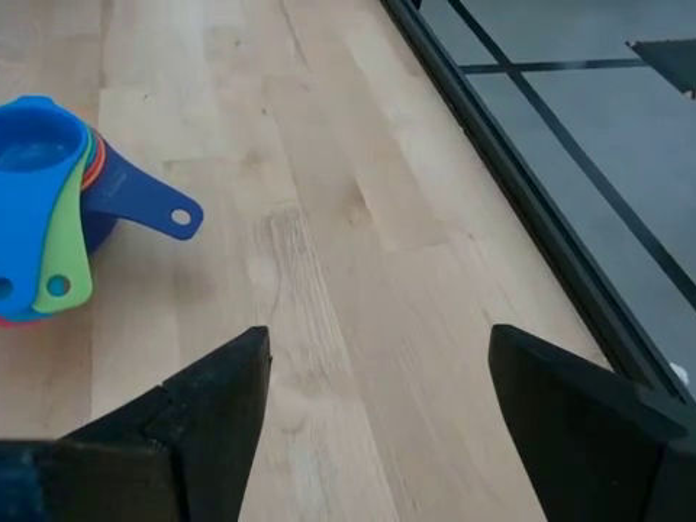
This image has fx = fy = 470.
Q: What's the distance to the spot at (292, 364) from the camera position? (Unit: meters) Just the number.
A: 0.266
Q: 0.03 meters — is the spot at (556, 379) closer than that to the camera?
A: no
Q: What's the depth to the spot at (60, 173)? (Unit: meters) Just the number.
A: 0.235
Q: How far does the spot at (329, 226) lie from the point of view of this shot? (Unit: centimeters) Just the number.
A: 33.1
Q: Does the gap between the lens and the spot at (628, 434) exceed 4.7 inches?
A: no
